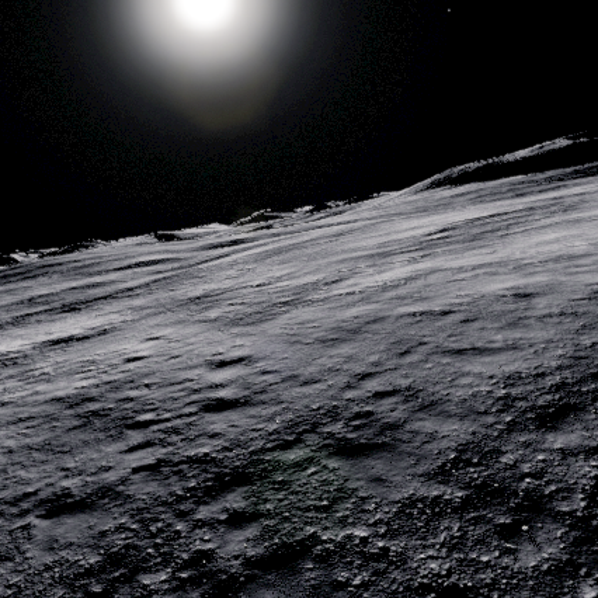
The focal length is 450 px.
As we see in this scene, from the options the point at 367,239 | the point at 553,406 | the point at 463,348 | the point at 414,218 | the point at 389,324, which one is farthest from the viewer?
the point at 414,218

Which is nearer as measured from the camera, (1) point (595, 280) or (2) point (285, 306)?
(1) point (595, 280)

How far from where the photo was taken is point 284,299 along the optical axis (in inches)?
855

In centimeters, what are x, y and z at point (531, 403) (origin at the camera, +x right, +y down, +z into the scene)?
(410, 185, 852)

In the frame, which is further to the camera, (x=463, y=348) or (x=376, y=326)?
(x=376, y=326)

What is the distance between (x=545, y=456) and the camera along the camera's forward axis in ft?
23.8

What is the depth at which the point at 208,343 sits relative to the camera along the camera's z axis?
1739 cm

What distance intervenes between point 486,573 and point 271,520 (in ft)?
10.1

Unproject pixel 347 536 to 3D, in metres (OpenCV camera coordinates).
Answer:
(0.65, 3.38, 6.63)

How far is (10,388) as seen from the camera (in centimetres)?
1819

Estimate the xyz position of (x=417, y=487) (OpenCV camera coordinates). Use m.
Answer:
(1.78, 2.89, 7.23)

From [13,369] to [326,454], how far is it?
20122 mm

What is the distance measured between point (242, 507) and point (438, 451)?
3443 millimetres

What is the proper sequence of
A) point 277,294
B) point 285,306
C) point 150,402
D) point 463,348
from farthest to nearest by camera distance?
point 277,294, point 285,306, point 150,402, point 463,348

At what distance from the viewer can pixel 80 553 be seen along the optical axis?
24.2 feet

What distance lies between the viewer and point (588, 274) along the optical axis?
1427 cm

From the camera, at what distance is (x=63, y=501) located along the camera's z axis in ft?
29.2

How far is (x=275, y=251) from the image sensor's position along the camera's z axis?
151 ft

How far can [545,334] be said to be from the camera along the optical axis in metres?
10.9

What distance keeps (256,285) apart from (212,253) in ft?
154

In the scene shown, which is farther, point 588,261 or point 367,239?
point 367,239

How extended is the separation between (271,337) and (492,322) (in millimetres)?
7066

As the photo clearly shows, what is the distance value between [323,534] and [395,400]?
3.63 m
